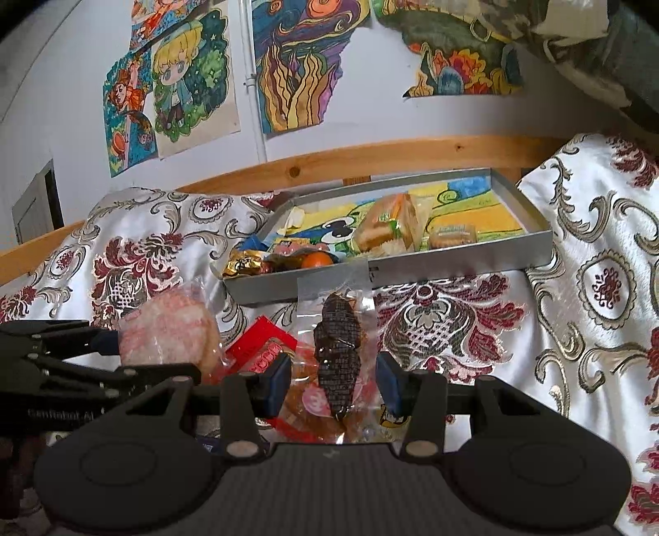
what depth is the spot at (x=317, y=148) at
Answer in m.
It's 0.56 metres away.
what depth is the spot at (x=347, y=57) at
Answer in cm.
About 46 centimetres from the camera.
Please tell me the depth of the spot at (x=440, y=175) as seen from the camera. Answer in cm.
The depth is 45 centimetres.
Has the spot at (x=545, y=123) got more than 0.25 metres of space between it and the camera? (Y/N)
Y.
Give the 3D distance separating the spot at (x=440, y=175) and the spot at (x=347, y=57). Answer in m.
roughly 0.30 metres
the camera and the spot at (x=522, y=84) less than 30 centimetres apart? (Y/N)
N.
